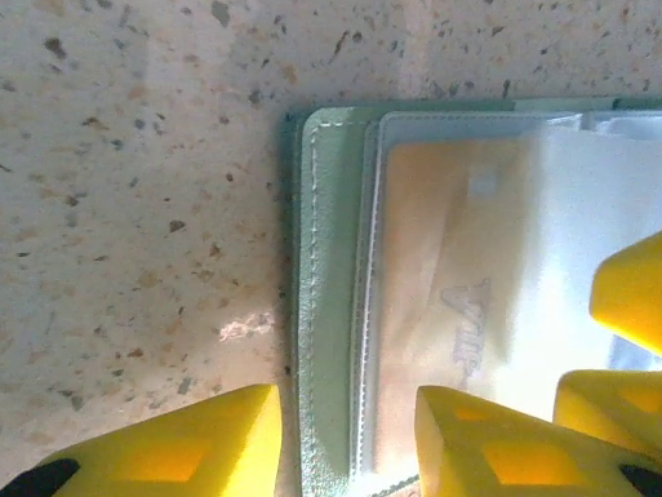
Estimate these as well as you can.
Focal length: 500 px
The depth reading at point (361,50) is 0.103 m.
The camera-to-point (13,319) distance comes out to 0.089 m.
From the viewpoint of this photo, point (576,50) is 0.131 m away.
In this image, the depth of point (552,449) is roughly 0.068 m.
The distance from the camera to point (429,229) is 0.124 m.
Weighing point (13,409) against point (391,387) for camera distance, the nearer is point (13,409).
